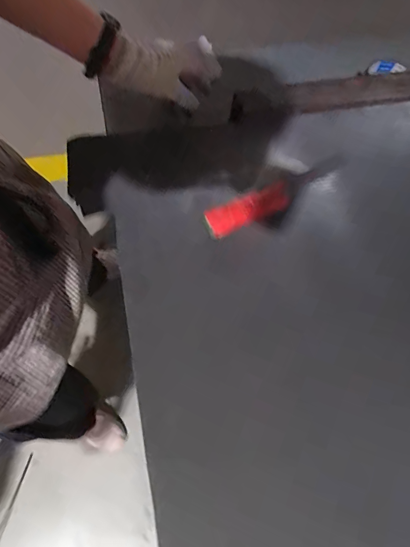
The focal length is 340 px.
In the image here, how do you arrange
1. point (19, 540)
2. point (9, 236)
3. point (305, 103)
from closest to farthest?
point (9, 236) < point (305, 103) < point (19, 540)

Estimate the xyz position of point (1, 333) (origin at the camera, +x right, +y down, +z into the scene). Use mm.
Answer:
(-274, 80, 461)

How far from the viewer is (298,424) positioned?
1.777ft

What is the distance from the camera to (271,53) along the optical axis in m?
0.626

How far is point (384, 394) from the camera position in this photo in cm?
48.3

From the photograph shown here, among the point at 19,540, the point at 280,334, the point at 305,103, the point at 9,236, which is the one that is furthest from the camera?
the point at 19,540

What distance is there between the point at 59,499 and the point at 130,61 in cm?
125.4

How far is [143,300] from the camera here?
54.6 centimetres

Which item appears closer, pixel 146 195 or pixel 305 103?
pixel 146 195

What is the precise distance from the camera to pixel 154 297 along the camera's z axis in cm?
53.8

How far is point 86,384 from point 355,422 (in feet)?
2.299

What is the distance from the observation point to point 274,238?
0.423m

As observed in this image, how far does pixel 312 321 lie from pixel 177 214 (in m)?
0.226

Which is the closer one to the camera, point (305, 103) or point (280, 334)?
point (280, 334)

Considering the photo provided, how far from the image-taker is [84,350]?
50.26 inches

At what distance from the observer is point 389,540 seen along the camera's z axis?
1.638 ft

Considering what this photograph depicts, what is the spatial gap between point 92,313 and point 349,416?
97.9 centimetres

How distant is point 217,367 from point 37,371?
1.000 ft

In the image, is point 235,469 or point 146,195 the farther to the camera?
point 235,469

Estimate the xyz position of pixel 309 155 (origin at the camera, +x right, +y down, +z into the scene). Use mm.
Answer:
(175, -197, 574)

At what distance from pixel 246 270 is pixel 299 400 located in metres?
0.236

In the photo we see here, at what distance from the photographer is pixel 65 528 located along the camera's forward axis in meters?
1.079

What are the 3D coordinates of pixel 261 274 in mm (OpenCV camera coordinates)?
(73, 1, 442)
